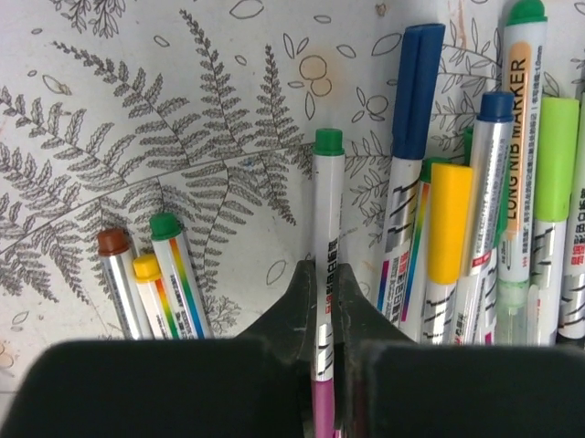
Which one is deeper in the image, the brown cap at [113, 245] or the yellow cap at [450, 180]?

Farther: the brown cap

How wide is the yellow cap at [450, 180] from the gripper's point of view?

That'd be about 1.1 centimetres.

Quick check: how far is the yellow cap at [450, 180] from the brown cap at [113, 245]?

Best guess: 11.9 centimetres.

